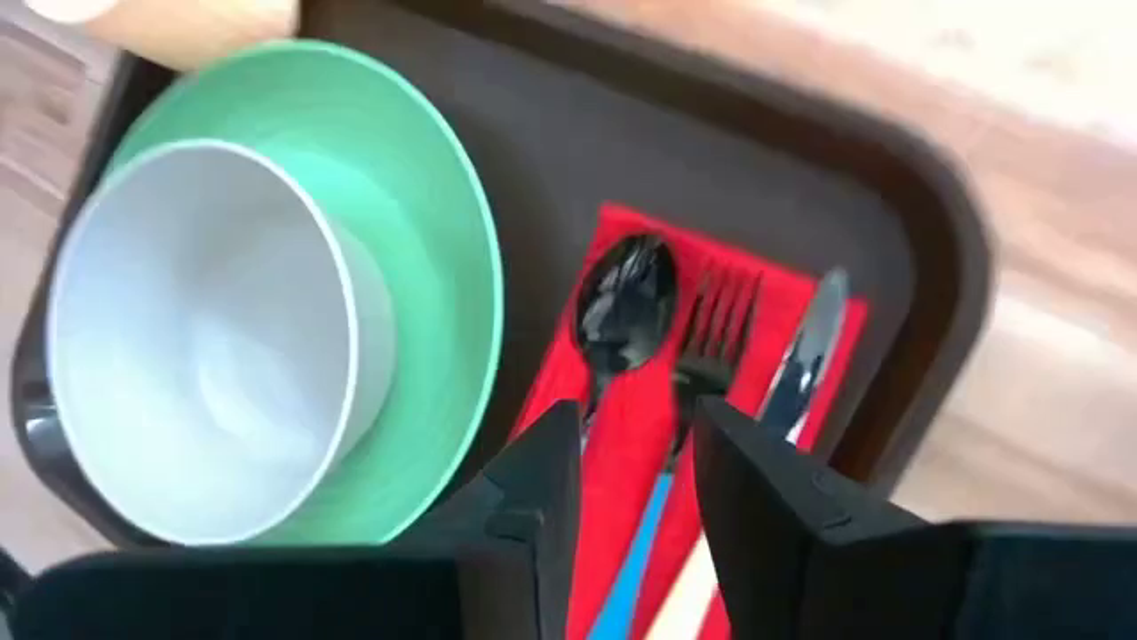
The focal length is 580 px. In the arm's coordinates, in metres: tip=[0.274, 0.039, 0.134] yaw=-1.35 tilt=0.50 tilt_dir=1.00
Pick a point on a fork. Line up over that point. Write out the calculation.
Fork: pixel (713, 329)
Spot straight below the gripper: (723, 363)
Error right in the image ≈ -0.005 m
Error up in the image ≈ 0.014 m
Image right, in the arm's axes = (cos(yaw), sin(yaw)) = (cos(-1.35), sin(-1.35)) = (0.219, -0.976)
Image up, in the arm's axes = (-sin(yaw), cos(yaw)) = (0.976, 0.219)
Move = error right * image right + error up * image up = -0.005 * (0.219, -0.976) + 0.014 * (0.976, 0.219) = (0.013, 0.008) m
Target = tip + move = (0.274, 0.039) + (0.013, 0.008) = (0.287, 0.047) m
Length of the move = sqrt(0.013^2 + 0.008^2) = 0.015 m
Lined up to begin with (within 0.02 m)? 0.015 < 0.02, so yes
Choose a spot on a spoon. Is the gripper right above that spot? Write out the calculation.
Spoon: pixel (626, 304)
Spot straight below the gripper: (723, 363)
Error right in the image ≈ -0.039 m
Error up in the image ≈ 0.024 m
Image right, in the arm's axes = (cos(yaw), sin(yaw)) = (cos(-1.35), sin(-1.35)) = (0.219, -0.976)
Image up, in the arm's axes = (-sin(yaw), cos(yaw)) = (0.976, 0.219)
Move = error right * image right + error up * image up = -0.039 * (0.219, -0.976) + 0.024 * (0.976, 0.219) = (0.015, 0.043) m
Target = tip + move = (0.274, 0.039) + (0.015, 0.043) = (0.289, 0.082) m
Length of the move = sqrt(0.015^2 + 0.043^2) = 0.046 m
Lined up (within 0.02 m)? 0.046 >= 0.02, so no
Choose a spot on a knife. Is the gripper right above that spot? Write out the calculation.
Knife: pixel (809, 347)
Spot straight below the gripper: (723, 363)
Error right in the image ≈ 0.032 m
Error up in the image ≈ 0.007 m
Image right, in the arm's axes = (cos(yaw), sin(yaw)) = (cos(-1.35), sin(-1.35)) = (0.219, -0.976)
Image up, in the arm's axes = (-sin(yaw), cos(yaw)) = (0.976, 0.219)
Move = error right * image right + error up * image up = 0.032 * (0.219, -0.976) + 0.007 * (0.976, 0.219) = (0.014, -0.030) m
Target = tip + move = (0.274, 0.039) + (0.014, -0.030) = (0.288, 0.009) m
Length of the move = sqrt(0.014^2 + (-0.030)^2) = 0.033 m
Lined up (within 0.02 m)? 0.033 >= 0.02, so no
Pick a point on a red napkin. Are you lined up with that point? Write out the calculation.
Red napkin: pixel (612, 240)
Spot straight below the gripper: (723, 363)
Error right in the image ≈ -0.050 m
Error up in the image ≈ 0.053 m
Image right, in the arm's axes = (cos(yaw), sin(yaw)) = (cos(-1.35), sin(-1.35)) = (0.219, -0.976)
Image up, in the arm's axes = (-sin(yaw), cos(yaw)) = (0.976, 0.219)
Move = error right * image right + error up * image up = -0.050 * (0.219, -0.976) + 0.053 * (0.976, 0.219) = (0.041, 0.060) m
Target = tip + move = (0.274, 0.039) + (0.041, 0.060) = (0.315, 0.099) m
Length of the move = sqrt(0.041^2 + 0.060^2) = 0.073 m
Lined up (within 0.02 m)? 0.073 >= 0.02, so no
